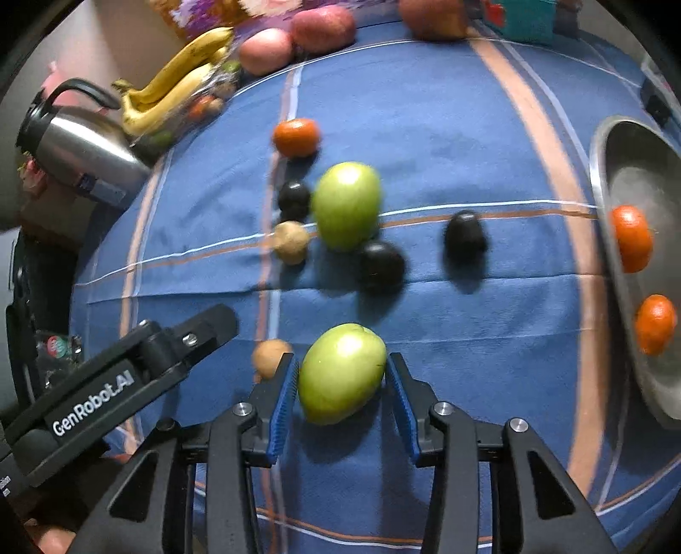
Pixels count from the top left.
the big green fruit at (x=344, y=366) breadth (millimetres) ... 35
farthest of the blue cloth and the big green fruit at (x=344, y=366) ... blue cloth
